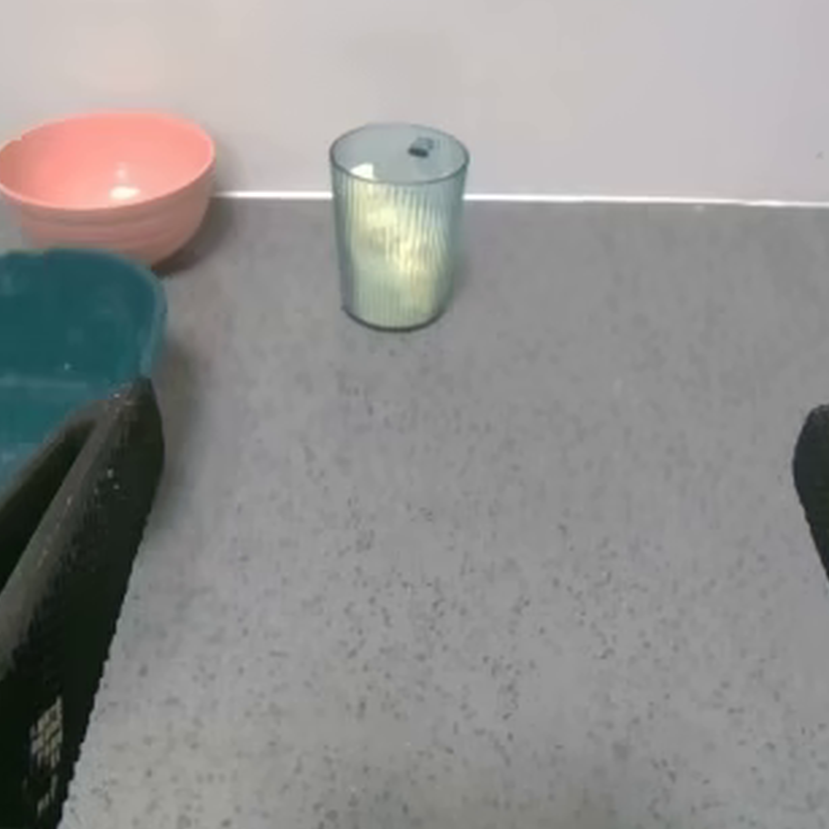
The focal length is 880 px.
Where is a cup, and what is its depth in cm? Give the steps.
Location: (398, 225)
Edge pixels: (399, 125), (399, 330)
Size in pixels = 330 - 125 = 205 px
Physical size ≈ 13.2 cm
Depth = focal length * physical size / size in pixels = 880 * 13.2 / 205 = 56.7 cm
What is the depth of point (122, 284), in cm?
48.3
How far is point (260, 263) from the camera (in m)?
0.635
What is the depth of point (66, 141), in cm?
62.6
